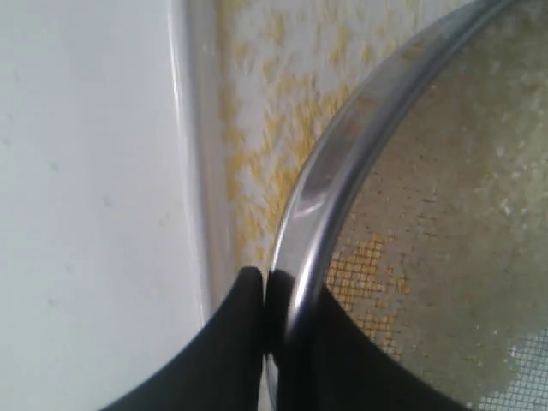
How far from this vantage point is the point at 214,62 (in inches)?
6.89

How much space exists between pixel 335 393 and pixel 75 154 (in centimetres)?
14.3

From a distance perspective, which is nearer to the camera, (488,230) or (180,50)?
(488,230)

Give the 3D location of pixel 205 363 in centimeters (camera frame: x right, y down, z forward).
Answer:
(-1.1, 3.0, 7.1)

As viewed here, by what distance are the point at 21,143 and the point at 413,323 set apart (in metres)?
0.156

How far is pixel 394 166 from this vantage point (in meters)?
0.128

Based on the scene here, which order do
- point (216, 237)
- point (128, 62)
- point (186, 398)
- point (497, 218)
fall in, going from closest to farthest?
point (186, 398), point (497, 218), point (128, 62), point (216, 237)

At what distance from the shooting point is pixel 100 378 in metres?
0.185

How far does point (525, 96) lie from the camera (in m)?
0.131

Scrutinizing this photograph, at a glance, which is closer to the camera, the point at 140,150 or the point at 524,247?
the point at 524,247

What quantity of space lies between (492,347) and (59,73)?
7.27 inches

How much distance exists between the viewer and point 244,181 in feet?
0.614

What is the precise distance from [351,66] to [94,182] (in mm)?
121

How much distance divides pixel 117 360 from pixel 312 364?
14.0cm

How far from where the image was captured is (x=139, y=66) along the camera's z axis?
16.9 centimetres

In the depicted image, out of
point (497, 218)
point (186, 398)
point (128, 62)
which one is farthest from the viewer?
point (128, 62)

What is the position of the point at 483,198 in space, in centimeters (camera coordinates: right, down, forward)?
(6.7, 0.4, 13.6)

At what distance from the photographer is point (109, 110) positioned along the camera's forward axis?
6.64 inches

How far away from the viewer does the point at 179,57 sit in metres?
0.169

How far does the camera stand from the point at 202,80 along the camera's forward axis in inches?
6.87

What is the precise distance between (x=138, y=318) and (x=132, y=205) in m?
0.051

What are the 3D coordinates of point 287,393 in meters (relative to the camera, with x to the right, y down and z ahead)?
(0.003, 0.042, 0.086)

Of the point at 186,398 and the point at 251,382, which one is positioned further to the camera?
the point at 251,382
